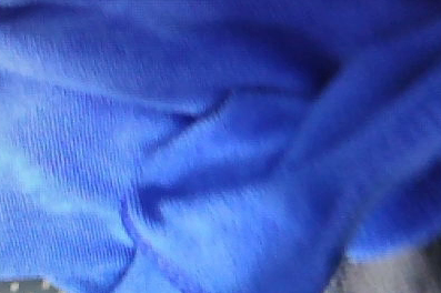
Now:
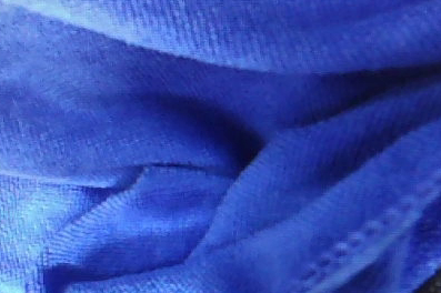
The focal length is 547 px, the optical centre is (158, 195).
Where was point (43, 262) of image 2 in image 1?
[138, 180]
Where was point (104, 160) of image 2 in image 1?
[198, 81]
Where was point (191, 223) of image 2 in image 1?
[272, 143]
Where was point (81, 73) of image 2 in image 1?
[180, 3]
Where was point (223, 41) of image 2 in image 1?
out of view
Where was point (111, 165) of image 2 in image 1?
[203, 86]
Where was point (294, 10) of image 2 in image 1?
out of view
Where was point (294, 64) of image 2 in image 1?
out of view
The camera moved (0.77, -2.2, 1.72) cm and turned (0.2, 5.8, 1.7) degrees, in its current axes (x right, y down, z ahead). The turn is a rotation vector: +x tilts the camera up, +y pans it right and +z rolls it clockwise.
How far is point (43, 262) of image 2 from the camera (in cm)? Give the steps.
Same point in image 1: (138, 180)
Lens distortion: small
With the camera's turn undone = (138, 180) rotated by (-0.2, -5.8, -1.7) degrees = (82, 183)
Parallax in y = 183 − 262 = -79 px
Pixels from centre = 183 − 195 = -12 px
Depth = (focal length × move down − pixels from centre × move ahead) / parallax = (547 × (-2.2) − (-12) × 1.72) / (-79) = (-1203.4 − (-20.64)) / (-79) = -1182.76 / (-79) = 15.0 cm
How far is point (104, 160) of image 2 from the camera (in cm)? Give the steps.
Same point in image 1: (198, 81)
Lens distortion: small
With the camera's turn undone = (198, 81) rotated by (-0.2, -5.8, -1.7) degrees = (139, 83)
Parallax in y = 83 − 160 = -77 px
Pixels from centre = 83 − 195 = -112 px
Depth = (focal length × move down − pixels from centre × move ahead) / parallax = (547 × (-2.2) − (-112) × 1.72) / (-77) = (-1203.4 − (-192.64)) / (-77) = -1010.76 / (-77) = 13.1 cm
